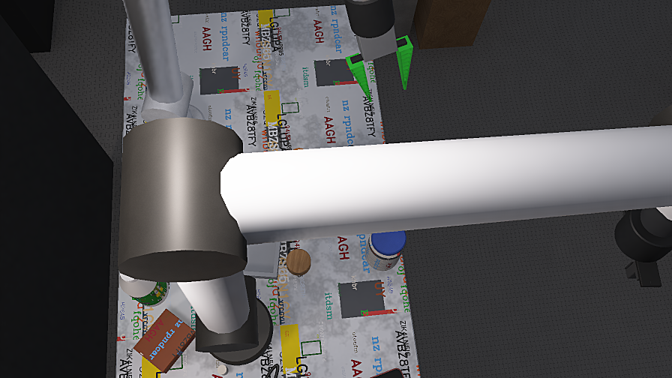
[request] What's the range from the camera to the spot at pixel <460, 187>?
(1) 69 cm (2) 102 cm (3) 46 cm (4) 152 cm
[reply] 3
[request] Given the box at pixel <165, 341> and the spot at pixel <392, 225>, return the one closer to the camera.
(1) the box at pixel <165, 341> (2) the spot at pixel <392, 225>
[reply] 2
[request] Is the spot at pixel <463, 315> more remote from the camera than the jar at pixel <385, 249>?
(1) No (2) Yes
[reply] 2
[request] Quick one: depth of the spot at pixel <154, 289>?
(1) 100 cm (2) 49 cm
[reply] 1
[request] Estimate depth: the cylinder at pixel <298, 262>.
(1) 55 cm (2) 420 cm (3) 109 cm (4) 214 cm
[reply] 3
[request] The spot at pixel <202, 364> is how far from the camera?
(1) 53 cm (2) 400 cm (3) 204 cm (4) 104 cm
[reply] 4
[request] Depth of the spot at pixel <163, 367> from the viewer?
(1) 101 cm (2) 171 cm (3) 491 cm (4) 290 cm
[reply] 1
